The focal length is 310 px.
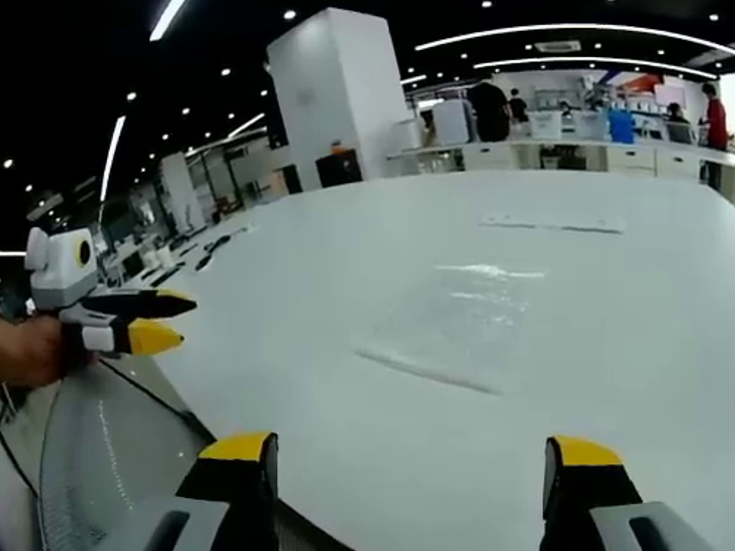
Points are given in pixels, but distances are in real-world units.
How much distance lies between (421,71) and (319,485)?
23.334 ft

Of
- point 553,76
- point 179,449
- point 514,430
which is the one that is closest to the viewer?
point 514,430

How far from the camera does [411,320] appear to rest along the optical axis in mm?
370

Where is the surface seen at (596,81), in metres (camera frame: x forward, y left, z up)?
(4.205, -4.568, 4.250)

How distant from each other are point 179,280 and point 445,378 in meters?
0.908

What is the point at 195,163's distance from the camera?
5.645 m

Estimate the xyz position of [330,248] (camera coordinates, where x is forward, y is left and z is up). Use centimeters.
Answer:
(68.9, 8.2, 6.0)

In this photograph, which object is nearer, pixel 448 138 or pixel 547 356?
pixel 547 356

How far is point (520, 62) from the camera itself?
192.87 inches

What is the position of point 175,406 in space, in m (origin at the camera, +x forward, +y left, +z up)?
(0.324, 0.259, -0.165)

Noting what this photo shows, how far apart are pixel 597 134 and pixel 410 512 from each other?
9.317 ft

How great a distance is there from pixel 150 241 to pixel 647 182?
615.0 centimetres

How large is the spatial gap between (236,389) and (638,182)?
3.697ft

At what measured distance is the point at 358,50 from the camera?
105.46 inches

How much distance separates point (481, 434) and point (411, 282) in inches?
10.86

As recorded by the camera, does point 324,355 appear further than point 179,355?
No

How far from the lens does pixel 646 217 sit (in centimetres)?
44.2

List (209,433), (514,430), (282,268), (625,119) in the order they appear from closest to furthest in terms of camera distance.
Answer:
1. (514,430)
2. (209,433)
3. (282,268)
4. (625,119)

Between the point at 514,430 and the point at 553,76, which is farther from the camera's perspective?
the point at 553,76

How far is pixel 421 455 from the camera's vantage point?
0.206 metres

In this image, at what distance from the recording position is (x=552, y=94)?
491.6 centimetres

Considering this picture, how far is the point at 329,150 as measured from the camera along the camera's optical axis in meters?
3.114

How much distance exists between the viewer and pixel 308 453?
0.765ft
